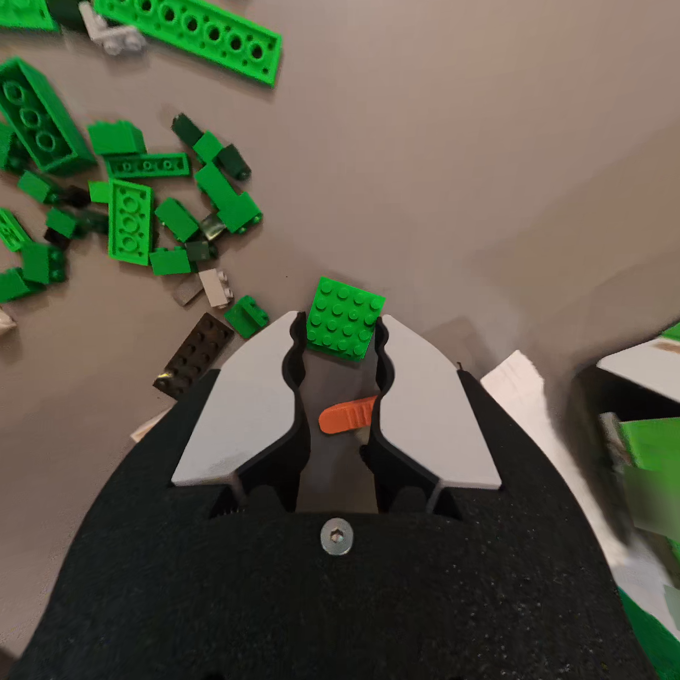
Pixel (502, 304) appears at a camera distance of 15.2 cm.
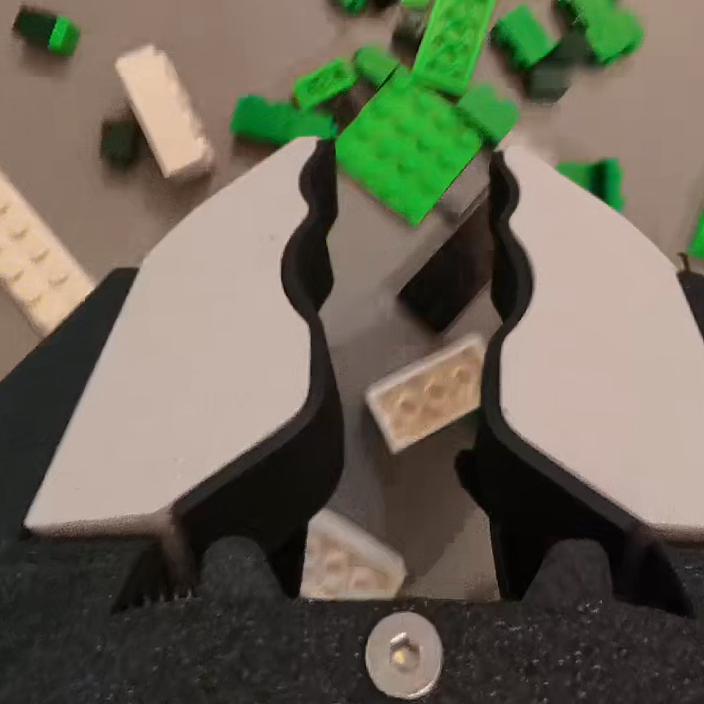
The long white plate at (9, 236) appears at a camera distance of 17.7 cm.
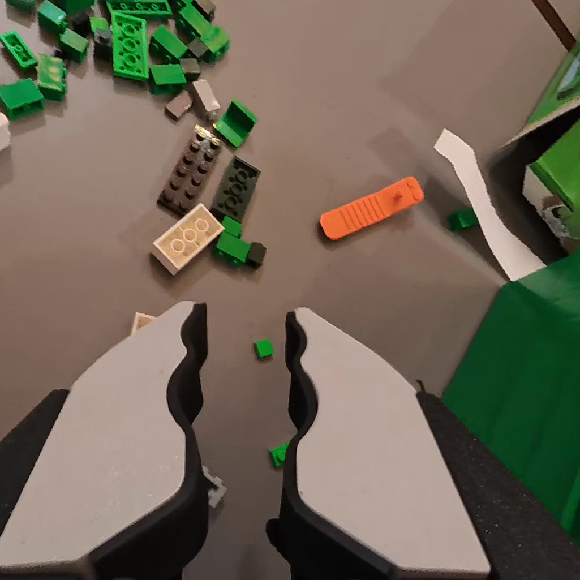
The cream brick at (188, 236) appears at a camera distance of 21.2 cm.
